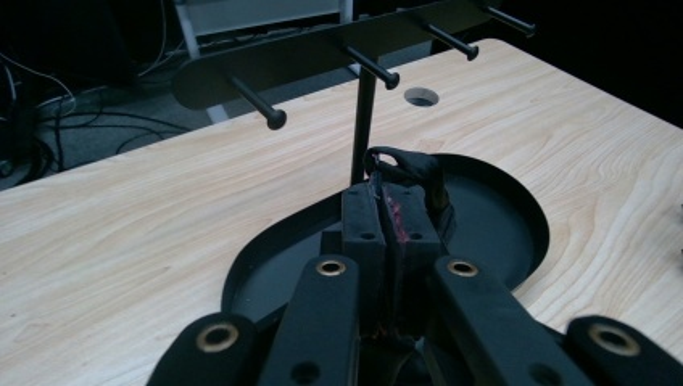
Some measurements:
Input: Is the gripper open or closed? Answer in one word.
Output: Closed
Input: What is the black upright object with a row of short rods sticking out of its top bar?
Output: It is a black stand with pegs for hanging things on.
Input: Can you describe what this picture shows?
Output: A black gripper holds a dark strap-like item over the tray base of a black peg stand on a light wood-grain table, with cables on the floor behind.
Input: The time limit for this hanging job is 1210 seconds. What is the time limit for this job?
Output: 1210 seconds
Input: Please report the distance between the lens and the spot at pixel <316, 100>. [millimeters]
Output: 478
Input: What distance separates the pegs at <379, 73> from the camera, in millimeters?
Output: 172
